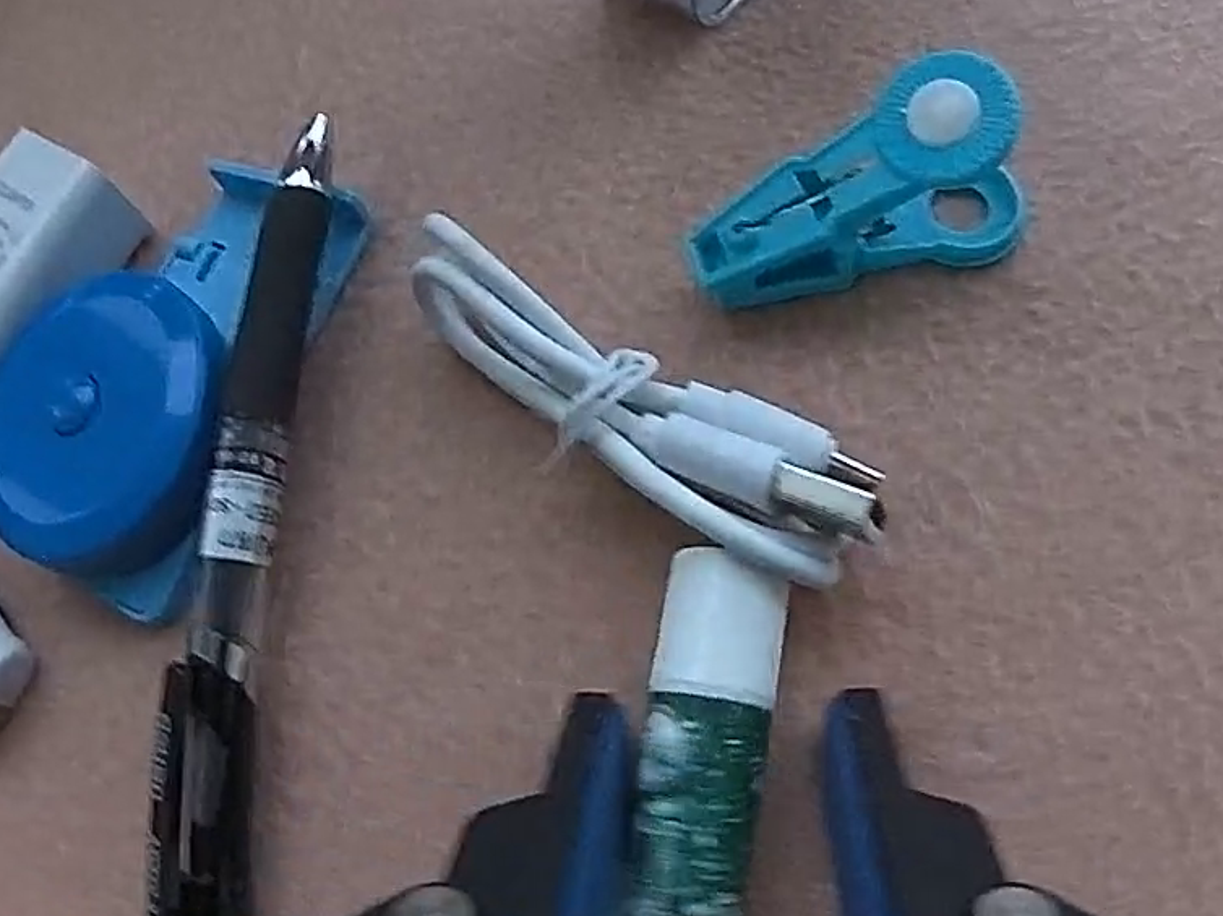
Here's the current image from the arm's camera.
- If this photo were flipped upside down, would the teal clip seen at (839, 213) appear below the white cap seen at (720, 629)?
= yes
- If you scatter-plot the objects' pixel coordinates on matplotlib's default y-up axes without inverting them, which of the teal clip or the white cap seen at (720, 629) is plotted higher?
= the white cap
